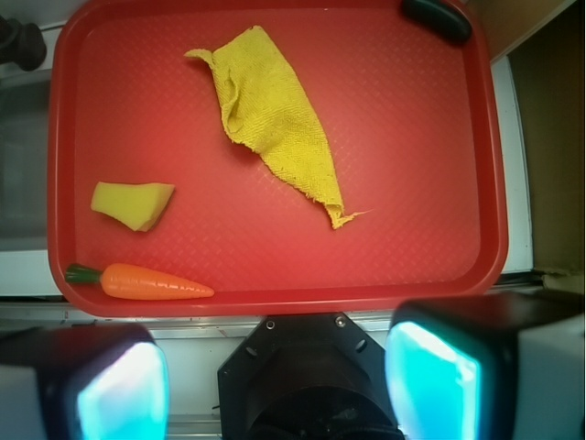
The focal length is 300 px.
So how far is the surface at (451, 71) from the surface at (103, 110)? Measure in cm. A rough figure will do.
Approximately 33 centimeters.
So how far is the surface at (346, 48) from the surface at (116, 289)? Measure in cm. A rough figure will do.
Approximately 30 centimeters.
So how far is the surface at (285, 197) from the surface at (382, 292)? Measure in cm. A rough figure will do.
Approximately 12 centimeters.
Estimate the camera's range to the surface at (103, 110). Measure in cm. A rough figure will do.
Approximately 27 centimeters.
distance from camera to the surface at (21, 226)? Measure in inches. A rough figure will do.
Approximately 11 inches.
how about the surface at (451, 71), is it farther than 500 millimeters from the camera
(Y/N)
N.
